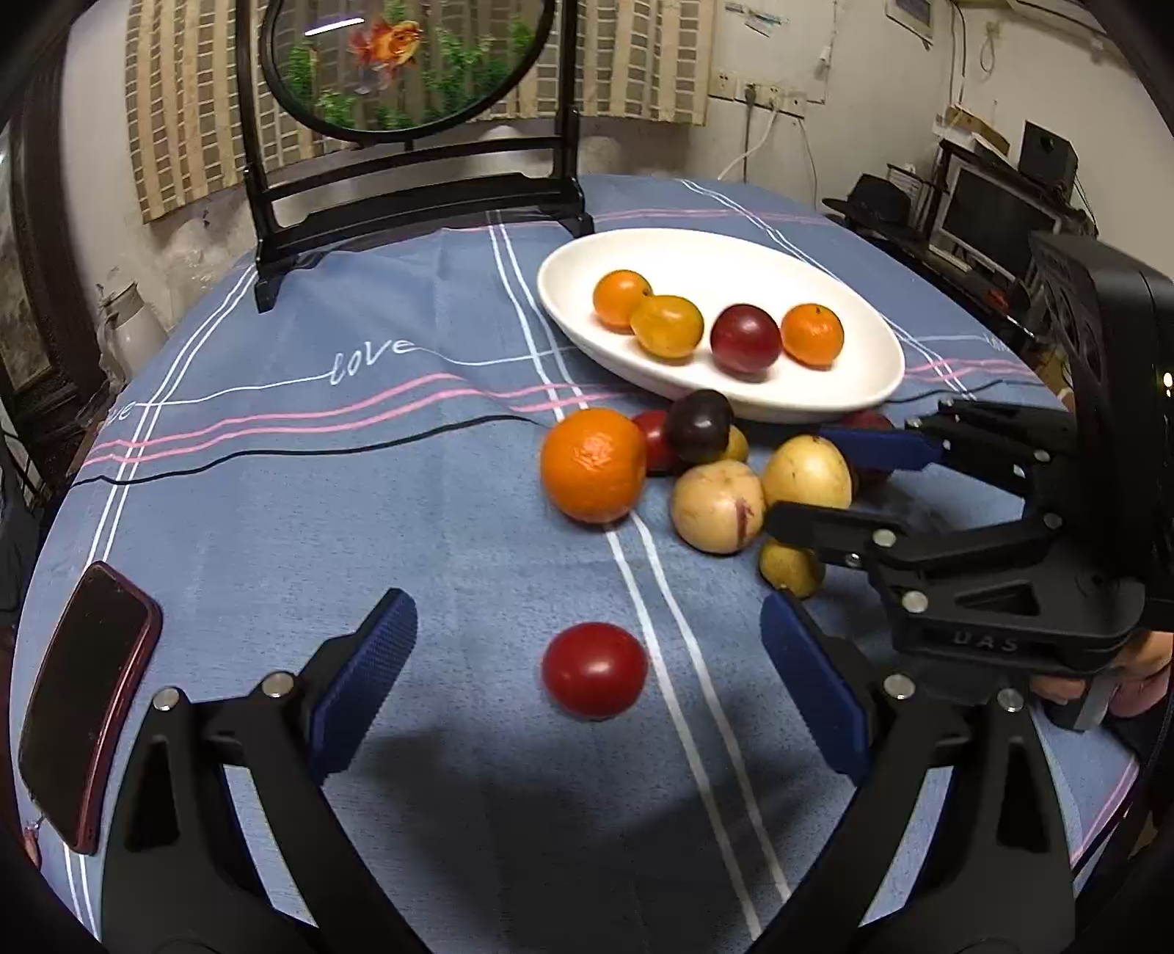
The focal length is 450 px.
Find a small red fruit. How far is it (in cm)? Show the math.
Position in the image: (658, 465)
Endpoints: (648, 411), (664, 473)
Apparent span = √((664 - 648)² + (473 - 411)²) = 64 px
True span ≈ 2.8 cm
Depth = focal length · true span / apparent span = 450 · 2.8 / 64 = 19.7 cm
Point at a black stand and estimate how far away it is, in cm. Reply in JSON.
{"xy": [556, 194], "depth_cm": 43.8}
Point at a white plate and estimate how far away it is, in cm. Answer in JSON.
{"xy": [711, 269], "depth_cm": 35.4}
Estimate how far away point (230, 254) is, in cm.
81.0
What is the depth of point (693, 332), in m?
0.238
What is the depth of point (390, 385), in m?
0.234
